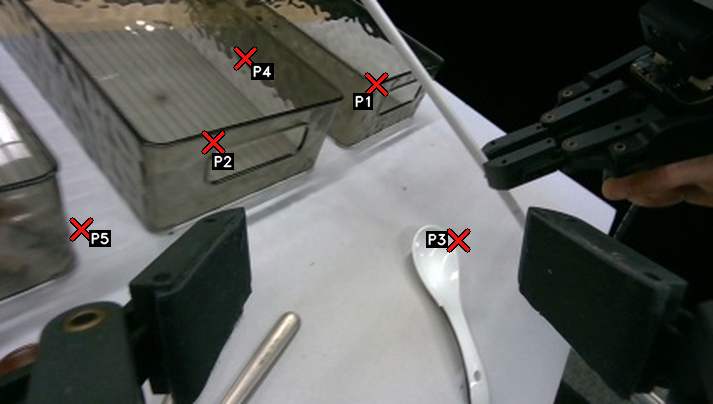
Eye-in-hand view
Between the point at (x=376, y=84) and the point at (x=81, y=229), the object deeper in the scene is the point at (x=376, y=84).
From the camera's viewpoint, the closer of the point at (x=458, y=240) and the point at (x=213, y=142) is the point at (x=213, y=142).
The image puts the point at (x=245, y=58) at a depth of 13 inches.
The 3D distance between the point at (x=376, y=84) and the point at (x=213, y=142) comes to 6 inches.
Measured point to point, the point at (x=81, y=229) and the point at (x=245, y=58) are 8 inches apart.
